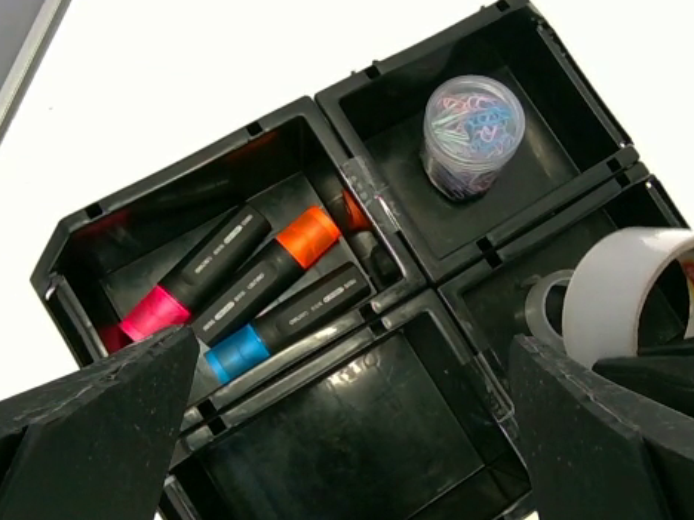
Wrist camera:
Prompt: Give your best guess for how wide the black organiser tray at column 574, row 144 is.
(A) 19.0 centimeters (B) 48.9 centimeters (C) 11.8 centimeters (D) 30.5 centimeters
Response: C

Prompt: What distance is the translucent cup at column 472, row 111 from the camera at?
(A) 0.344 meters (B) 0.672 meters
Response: A

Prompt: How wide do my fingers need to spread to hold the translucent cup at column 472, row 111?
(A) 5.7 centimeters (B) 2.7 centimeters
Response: A

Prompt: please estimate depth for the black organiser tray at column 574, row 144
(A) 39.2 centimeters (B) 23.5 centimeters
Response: A

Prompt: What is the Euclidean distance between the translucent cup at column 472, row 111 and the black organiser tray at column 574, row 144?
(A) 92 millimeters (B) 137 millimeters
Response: A

